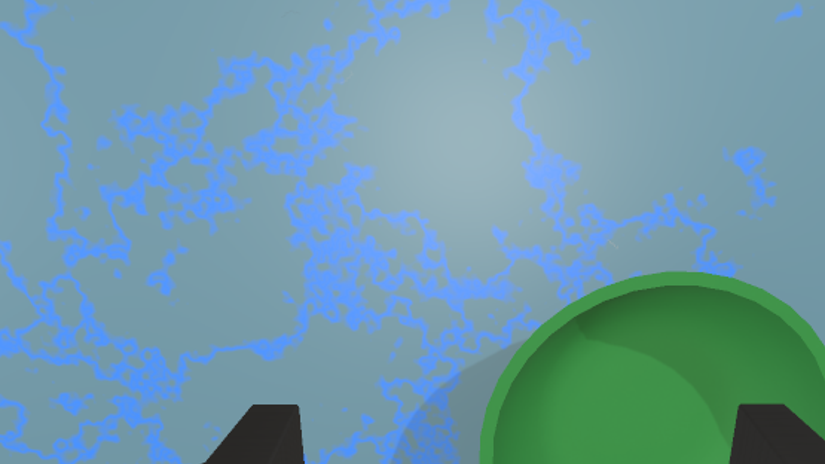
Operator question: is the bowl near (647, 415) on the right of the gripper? Yes
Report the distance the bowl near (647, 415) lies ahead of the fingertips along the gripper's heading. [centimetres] 3.7 cm
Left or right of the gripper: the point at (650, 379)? Right
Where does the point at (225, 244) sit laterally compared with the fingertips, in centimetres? Left 6.4 cm
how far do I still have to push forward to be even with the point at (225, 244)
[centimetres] 4.0 cm
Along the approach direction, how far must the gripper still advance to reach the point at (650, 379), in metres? 0.038 m
